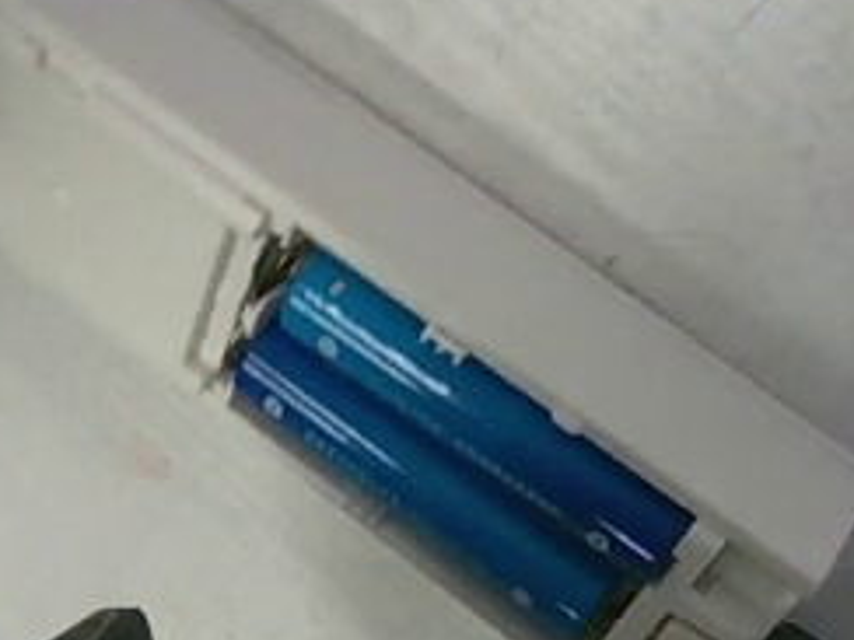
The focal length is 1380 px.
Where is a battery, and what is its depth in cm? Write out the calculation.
Pixel: (337, 313)
Edges: (292, 283), (673, 550)
Size in the image = sqrt((673 - 292)^2 + (550 - 283)^2) = 465 px
Real size: about 4.3 cm
Depth = focal length * real size / size in the image = 1380 * 4.3 / 465 = 12.8 cm
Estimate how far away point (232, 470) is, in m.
0.181
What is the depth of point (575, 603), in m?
0.131
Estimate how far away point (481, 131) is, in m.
0.136
